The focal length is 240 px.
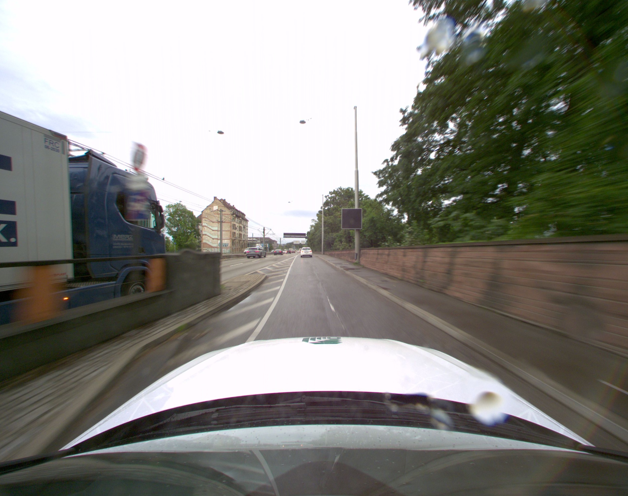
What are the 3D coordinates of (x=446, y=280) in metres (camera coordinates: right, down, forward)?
(3.76, 0.90, 6.64)

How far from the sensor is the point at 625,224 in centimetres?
377

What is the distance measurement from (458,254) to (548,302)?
2497 millimetres

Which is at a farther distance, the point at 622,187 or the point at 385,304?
the point at 385,304

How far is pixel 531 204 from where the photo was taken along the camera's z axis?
5377mm

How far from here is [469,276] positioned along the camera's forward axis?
5.67 metres

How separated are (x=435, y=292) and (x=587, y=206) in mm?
3628

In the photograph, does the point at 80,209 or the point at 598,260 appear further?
the point at 80,209

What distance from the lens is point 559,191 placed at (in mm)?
4704

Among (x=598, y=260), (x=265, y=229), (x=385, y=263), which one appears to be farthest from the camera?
(x=265, y=229)

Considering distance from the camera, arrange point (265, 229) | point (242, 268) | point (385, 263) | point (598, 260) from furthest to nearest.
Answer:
point (265, 229) > point (242, 268) > point (385, 263) > point (598, 260)

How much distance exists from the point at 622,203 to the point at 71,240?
10029 mm

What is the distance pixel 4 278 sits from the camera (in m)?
3.91

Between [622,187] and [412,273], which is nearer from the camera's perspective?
[622,187]

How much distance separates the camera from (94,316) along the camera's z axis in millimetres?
3515

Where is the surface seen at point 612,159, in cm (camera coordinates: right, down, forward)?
(545, -158, 420)

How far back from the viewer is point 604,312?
10.0 ft

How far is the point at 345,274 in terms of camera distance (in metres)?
12.3

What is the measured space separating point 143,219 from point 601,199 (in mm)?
8380

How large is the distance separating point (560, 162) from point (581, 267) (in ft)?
9.73

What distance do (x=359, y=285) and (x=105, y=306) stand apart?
7316 mm

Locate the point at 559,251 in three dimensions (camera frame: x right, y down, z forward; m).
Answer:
(3.91, 0.05, 3.68)

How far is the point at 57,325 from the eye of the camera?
3041 mm
